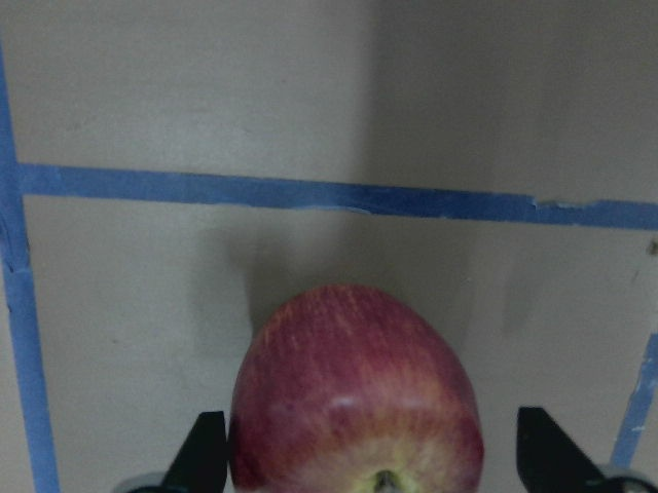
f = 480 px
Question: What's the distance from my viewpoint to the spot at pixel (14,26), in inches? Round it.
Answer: about 5 in

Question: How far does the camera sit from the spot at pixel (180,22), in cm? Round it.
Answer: about 14 cm

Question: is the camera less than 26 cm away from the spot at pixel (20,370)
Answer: yes

